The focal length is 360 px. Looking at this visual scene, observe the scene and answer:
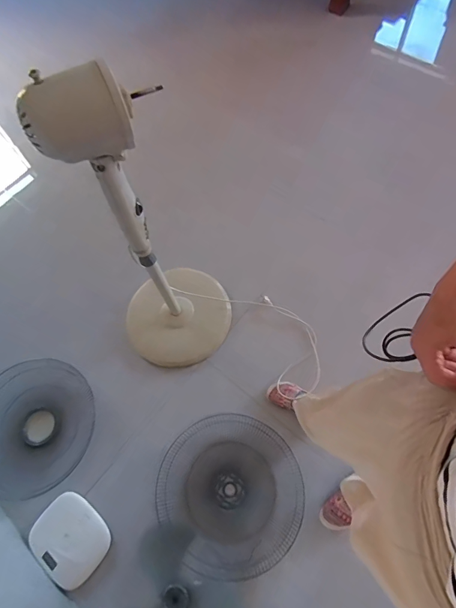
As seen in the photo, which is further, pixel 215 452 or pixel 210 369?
pixel 210 369

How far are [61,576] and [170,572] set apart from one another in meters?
0.328

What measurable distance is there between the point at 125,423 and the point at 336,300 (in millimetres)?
892

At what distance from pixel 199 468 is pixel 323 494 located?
387 mm

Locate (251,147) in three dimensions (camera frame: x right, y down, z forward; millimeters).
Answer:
(164, -1111, 2583)

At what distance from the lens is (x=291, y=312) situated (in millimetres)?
1362

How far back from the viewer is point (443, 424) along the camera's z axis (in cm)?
34.6

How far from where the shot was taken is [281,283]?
1395 mm

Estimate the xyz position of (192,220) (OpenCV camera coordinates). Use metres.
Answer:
(-0.150, -0.351, 1.523)

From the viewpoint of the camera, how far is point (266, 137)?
101.84 inches

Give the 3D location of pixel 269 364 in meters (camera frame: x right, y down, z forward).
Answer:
(0.152, 0.221, 1.320)

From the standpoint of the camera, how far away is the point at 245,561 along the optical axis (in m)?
1.043

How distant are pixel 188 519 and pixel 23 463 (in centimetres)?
58.2

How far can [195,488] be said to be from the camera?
1127mm

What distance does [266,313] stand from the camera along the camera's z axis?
1.366m

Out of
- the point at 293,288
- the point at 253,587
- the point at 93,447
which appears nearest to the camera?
the point at 253,587

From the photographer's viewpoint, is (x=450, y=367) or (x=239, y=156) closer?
(x=450, y=367)

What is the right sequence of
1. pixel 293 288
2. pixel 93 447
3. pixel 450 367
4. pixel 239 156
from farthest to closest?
pixel 239 156 → pixel 293 288 → pixel 93 447 → pixel 450 367

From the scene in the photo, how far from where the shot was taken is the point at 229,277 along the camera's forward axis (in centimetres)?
140.6

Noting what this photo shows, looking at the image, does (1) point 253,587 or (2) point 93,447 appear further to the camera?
(2) point 93,447

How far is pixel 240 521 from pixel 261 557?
10.6cm

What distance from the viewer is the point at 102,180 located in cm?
67.9

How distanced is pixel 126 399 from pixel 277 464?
564 mm
